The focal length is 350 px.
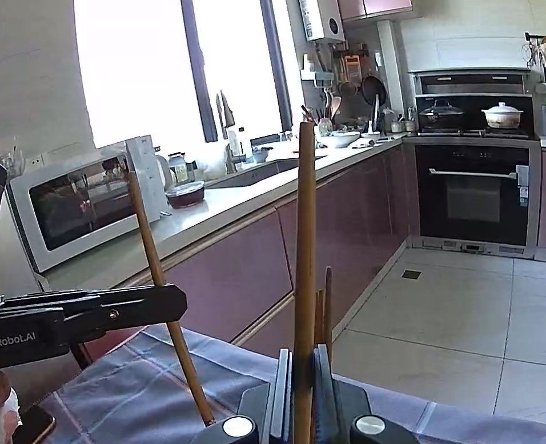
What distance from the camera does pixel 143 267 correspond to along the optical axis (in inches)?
29.68

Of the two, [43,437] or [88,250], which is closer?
[43,437]

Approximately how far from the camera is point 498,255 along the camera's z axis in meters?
2.016

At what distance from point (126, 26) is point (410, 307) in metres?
2.020

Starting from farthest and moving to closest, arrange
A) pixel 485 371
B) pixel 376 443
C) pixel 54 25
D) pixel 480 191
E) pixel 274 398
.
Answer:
pixel 480 191, pixel 485 371, pixel 54 25, pixel 274 398, pixel 376 443

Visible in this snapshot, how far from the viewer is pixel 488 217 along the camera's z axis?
2001mm

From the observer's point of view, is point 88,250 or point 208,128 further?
point 208,128

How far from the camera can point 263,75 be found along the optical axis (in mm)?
2258

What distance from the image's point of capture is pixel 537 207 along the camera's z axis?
1.749m

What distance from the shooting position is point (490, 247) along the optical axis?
2036 mm

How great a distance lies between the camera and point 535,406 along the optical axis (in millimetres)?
890

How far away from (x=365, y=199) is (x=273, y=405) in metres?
1.750

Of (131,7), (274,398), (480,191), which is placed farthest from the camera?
(480,191)

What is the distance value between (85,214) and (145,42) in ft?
3.579

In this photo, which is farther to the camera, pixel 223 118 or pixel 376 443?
pixel 223 118

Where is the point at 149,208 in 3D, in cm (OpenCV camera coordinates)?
(-34.6, -4.5, 94.7)

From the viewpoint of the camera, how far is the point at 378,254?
197.1 cm

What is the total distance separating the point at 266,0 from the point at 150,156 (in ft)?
6.025

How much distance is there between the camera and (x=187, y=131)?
174.3cm

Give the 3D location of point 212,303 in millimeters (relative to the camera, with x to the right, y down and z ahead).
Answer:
(-168, 218, 929)

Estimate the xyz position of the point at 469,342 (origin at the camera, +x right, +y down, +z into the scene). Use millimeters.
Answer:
(889, 522, 1340)

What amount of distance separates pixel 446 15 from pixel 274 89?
4.862ft

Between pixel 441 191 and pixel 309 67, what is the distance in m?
1.221
